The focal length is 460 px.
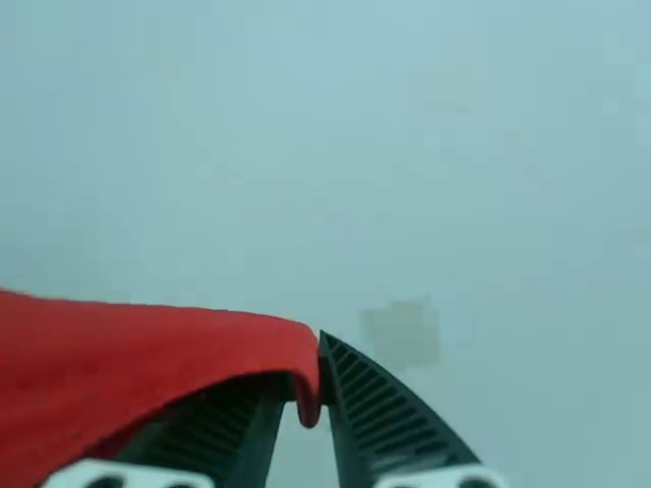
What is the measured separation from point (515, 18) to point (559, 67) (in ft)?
0.184

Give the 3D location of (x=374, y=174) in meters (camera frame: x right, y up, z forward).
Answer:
(0.034, 0.060, 0.391)

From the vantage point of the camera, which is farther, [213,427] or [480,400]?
[480,400]

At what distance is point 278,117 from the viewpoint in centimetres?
38.6

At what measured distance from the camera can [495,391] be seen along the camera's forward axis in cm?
40.2

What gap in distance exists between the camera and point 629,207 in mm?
393

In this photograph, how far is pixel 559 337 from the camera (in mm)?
398

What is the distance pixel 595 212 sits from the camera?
39.4cm

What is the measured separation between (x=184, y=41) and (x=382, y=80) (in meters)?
0.166

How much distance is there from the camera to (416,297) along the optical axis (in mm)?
399

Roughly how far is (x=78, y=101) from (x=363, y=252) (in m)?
0.274

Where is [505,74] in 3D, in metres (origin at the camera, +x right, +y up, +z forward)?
(0.144, 0.144, 0.389)

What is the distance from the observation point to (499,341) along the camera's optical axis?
1.312 feet

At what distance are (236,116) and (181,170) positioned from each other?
65 mm

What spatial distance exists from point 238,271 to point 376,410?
31.4 cm

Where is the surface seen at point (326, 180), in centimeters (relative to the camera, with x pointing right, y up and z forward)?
(-0.8, 5.5, 39.0)

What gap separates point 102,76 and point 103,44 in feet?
0.086

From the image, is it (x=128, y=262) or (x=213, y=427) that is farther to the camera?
(x=128, y=262)

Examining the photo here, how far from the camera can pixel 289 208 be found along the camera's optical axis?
39.1 centimetres

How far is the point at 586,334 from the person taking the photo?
0.396 metres

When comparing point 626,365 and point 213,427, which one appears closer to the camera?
point 213,427
